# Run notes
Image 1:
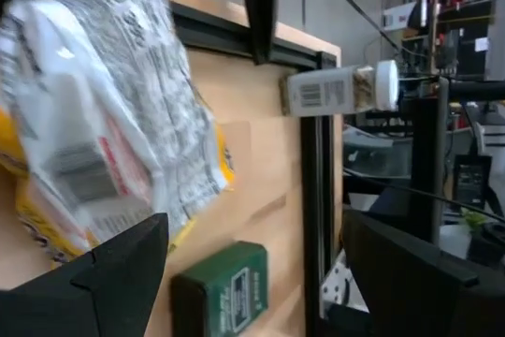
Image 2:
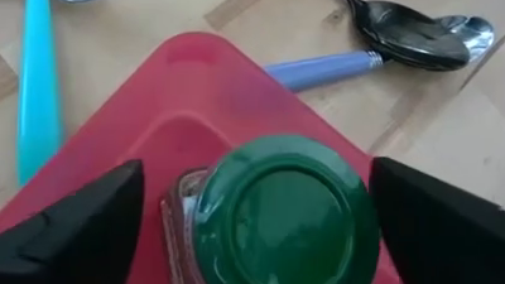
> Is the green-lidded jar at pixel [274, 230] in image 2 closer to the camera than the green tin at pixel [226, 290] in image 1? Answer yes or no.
Yes.
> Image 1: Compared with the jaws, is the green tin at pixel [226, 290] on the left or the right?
Left.
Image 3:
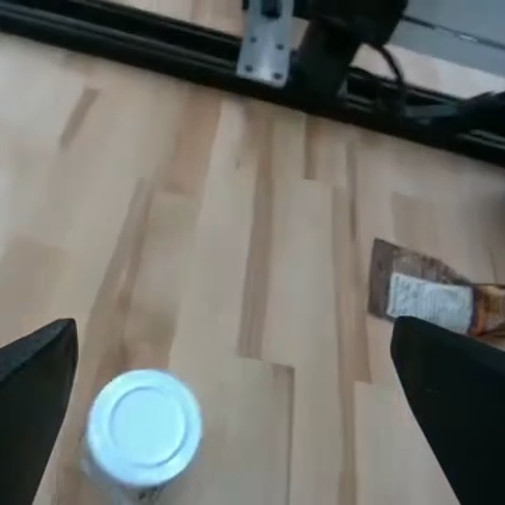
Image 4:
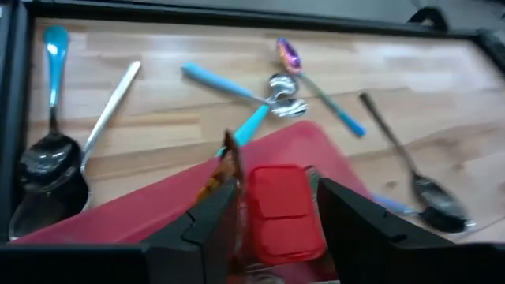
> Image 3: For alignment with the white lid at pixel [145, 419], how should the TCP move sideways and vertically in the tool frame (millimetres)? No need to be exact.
Left 30 mm; down 65 mm.
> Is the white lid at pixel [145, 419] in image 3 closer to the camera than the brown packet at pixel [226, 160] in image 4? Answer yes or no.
No.
